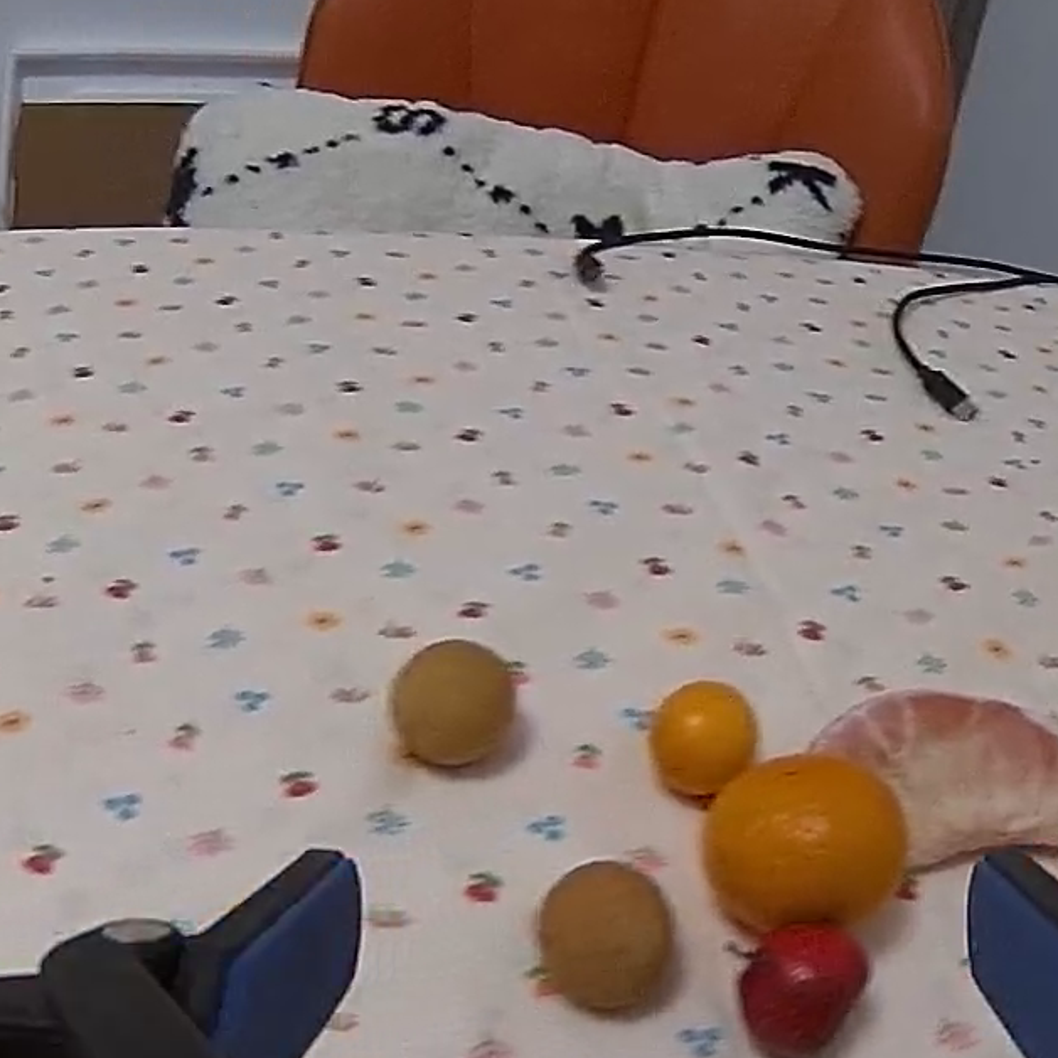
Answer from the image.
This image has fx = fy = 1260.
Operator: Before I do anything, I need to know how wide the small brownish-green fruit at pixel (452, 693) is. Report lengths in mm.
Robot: Somewhere near 26 mm.
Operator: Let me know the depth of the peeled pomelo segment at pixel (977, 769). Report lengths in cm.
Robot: Around 27.3 cm.
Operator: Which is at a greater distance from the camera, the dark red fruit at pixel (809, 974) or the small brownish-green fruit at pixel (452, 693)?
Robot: The small brownish-green fruit is the more distant one.
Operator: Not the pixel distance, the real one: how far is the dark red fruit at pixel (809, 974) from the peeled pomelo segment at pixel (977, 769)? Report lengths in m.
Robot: It's about 0.079 m.
